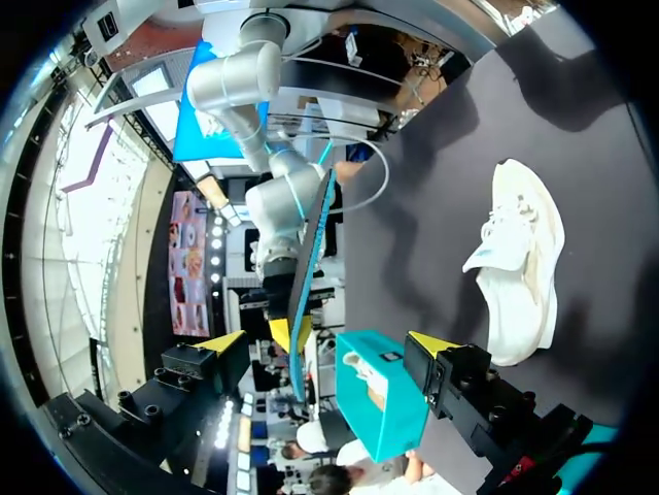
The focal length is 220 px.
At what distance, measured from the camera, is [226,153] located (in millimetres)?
1190

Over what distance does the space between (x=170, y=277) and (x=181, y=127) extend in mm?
5806

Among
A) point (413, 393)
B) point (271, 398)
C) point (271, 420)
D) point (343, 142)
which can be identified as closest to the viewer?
point (413, 393)

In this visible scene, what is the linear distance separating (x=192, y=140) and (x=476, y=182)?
152.4 centimetres

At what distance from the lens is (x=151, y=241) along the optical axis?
4.399 metres

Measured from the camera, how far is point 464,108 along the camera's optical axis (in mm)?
314

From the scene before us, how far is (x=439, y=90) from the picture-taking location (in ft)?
3.744

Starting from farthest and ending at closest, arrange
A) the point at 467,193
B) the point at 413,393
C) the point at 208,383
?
the point at 413,393 → the point at 467,193 → the point at 208,383

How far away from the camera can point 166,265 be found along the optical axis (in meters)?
5.090

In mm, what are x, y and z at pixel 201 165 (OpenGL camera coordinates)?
(-2902, 2006, -4125)

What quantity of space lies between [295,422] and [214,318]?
3.793 m

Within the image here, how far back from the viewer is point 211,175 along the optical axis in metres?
4.630

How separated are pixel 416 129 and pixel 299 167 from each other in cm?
34.6

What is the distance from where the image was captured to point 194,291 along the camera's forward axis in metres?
5.512

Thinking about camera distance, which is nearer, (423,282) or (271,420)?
(423,282)

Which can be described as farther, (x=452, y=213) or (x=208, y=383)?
(x=452, y=213)

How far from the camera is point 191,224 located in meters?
5.437

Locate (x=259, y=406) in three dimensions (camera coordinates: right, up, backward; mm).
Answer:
(-2020, -4612, -5121)

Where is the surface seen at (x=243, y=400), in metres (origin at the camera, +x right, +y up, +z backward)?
(-2.590, -4.562, -5.242)

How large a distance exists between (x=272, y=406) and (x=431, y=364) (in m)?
6.638

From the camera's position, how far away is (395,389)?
38.4cm

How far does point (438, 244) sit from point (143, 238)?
20.043 feet

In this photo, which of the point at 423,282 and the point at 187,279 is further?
the point at 187,279
